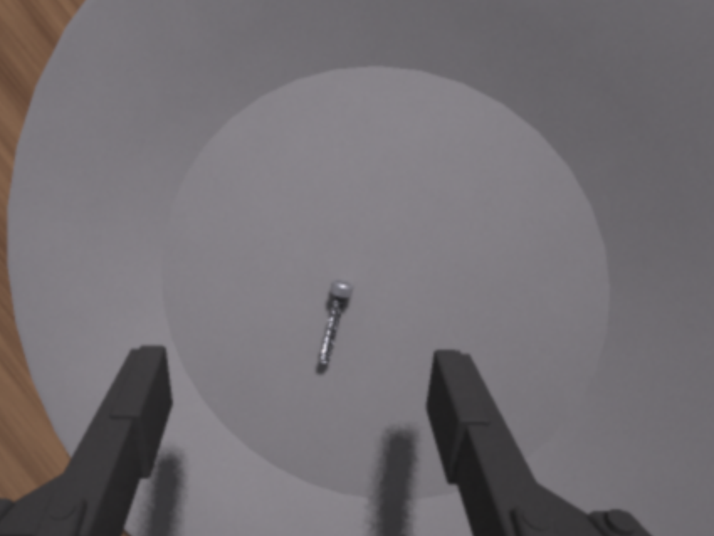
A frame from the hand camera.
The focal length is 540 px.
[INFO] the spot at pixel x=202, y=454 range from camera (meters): 0.208
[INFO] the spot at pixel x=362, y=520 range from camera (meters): 0.204
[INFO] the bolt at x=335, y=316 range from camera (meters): 0.184
